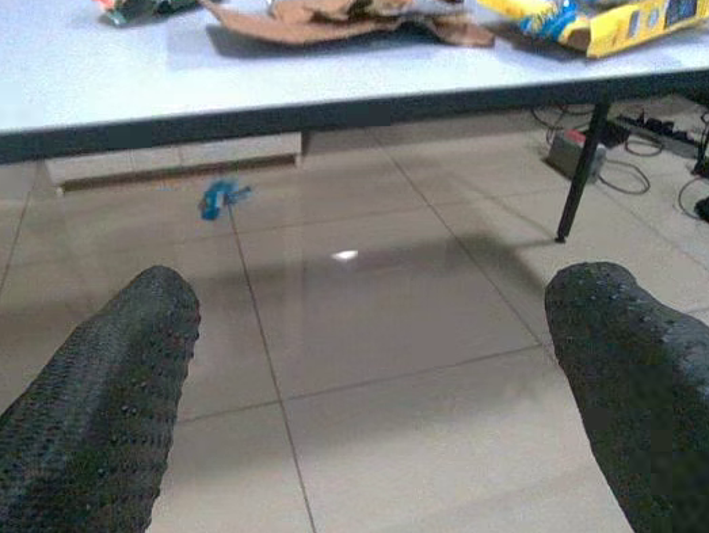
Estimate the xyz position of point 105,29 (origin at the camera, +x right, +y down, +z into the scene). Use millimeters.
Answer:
(-204, -194, 438)

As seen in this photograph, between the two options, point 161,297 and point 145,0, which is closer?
point 161,297

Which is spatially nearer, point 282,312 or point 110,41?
point 110,41

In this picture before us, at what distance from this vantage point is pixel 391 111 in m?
0.357

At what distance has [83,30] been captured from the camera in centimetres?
43.2

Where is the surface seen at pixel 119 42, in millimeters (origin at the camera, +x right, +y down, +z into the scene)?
(-180, -171, 412)

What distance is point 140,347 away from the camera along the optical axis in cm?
7.4

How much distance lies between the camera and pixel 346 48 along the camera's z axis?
42.0cm

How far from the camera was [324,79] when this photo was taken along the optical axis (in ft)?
1.213

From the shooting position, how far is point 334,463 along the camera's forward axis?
932 millimetres

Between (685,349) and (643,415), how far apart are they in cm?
1.0

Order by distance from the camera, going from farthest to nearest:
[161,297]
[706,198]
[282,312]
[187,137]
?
[706,198], [282,312], [187,137], [161,297]

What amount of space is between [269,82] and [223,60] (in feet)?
0.181

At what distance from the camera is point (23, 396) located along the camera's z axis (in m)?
0.065

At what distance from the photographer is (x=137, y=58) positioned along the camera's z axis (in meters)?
0.386

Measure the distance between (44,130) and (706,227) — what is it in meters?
1.708

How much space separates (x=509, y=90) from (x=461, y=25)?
0.104m
